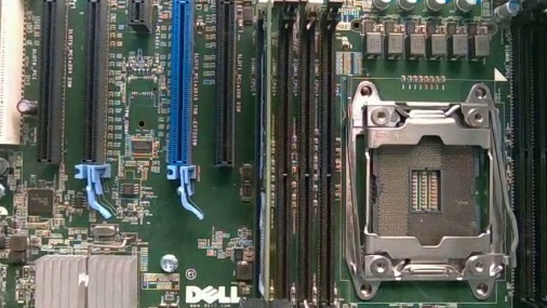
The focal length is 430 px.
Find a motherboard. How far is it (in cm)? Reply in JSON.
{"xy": [222, 105], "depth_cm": 20.0}
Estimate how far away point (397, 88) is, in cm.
20.6
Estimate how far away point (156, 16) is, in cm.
20.6
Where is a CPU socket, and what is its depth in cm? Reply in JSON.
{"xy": [426, 184], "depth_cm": 20.3}
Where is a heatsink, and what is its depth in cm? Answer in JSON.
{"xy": [88, 300], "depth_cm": 19.2}
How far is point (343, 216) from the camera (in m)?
0.202
